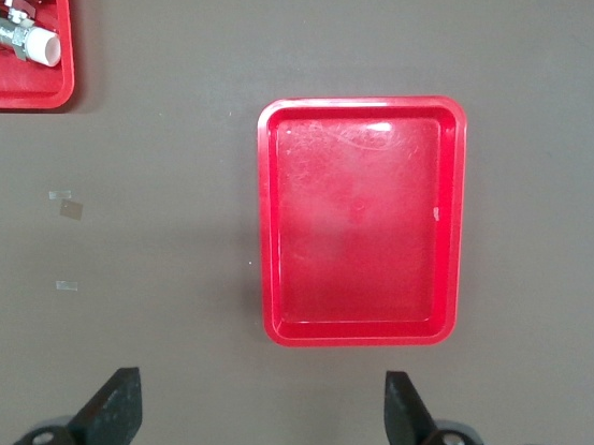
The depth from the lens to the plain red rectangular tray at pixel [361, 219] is 23 in.
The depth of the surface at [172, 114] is 22 in.
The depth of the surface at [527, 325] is 23 in.
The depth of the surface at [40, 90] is 21 in.
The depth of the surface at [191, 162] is 22 in.
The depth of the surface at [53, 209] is 23 in.
